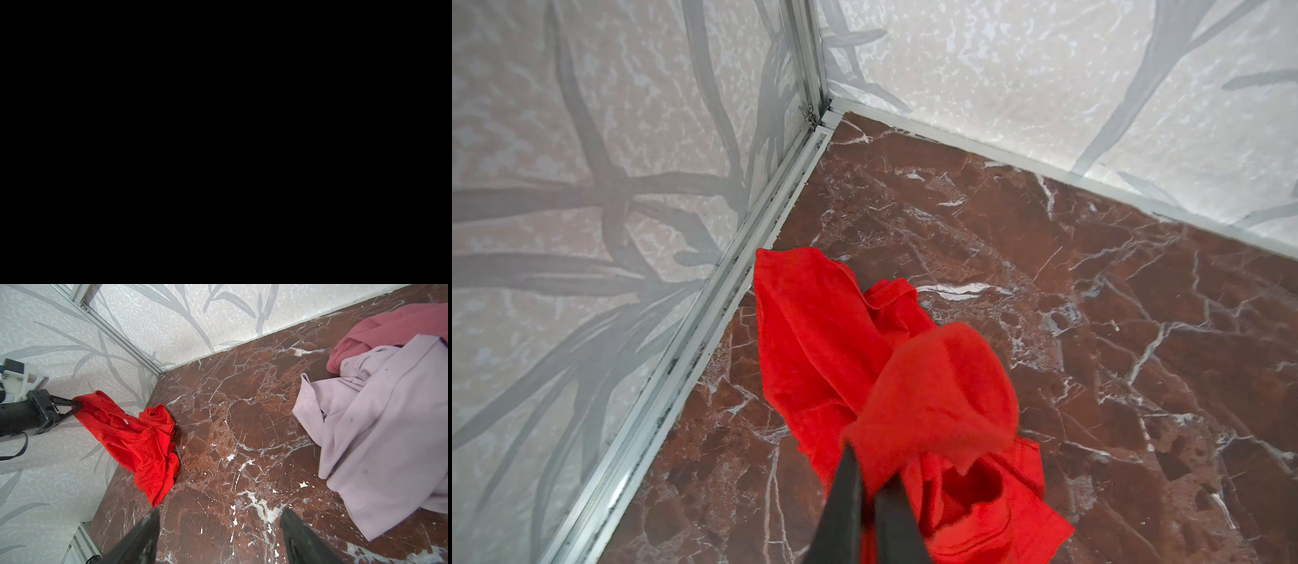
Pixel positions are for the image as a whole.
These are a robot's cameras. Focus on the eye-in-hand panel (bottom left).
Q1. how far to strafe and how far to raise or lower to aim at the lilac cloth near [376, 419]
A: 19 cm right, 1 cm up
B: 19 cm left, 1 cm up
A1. A

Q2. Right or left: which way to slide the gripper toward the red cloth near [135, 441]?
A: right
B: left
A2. B

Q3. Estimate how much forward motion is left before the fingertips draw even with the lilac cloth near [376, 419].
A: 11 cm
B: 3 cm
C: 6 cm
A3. A

